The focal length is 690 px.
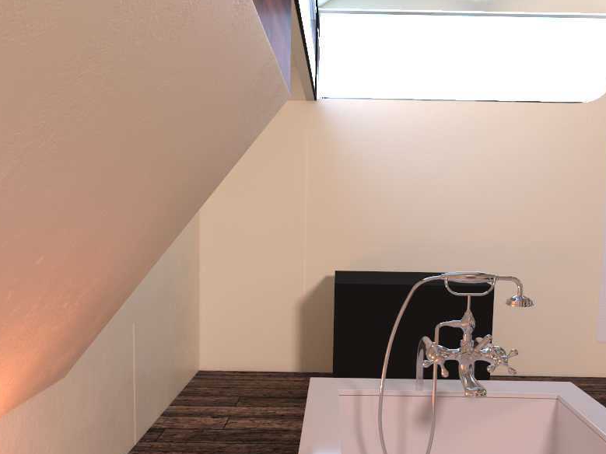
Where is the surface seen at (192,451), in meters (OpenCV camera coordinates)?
(-0.53, 1.08, 3.28)

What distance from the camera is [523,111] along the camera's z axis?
4.75m

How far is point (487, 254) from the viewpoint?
478 cm

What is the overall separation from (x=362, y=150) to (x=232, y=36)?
137 inches

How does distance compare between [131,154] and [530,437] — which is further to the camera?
[530,437]

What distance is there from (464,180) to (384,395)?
10.1ft

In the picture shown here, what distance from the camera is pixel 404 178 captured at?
15.7 ft

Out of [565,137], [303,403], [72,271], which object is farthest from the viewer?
[565,137]

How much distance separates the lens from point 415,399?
6.34 feet

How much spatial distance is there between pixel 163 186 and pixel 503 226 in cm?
349

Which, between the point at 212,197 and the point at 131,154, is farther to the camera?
the point at 212,197

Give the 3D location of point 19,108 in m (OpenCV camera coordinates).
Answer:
(-0.34, -0.14, 0.85)

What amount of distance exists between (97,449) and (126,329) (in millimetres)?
584

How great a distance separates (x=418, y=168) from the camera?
4.79 meters

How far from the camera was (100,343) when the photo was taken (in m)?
2.86

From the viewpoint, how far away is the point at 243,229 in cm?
486

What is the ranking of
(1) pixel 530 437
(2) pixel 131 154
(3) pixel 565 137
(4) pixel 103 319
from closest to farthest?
(2) pixel 131 154 → (1) pixel 530 437 → (4) pixel 103 319 → (3) pixel 565 137

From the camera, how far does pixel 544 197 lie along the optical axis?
187 inches

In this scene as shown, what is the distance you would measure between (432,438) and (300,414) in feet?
7.30

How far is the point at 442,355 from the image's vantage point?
170cm

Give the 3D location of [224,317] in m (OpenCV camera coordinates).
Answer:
(-0.56, 0.64, 4.90)

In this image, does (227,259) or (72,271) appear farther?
(227,259)

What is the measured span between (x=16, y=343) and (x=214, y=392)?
2837 mm
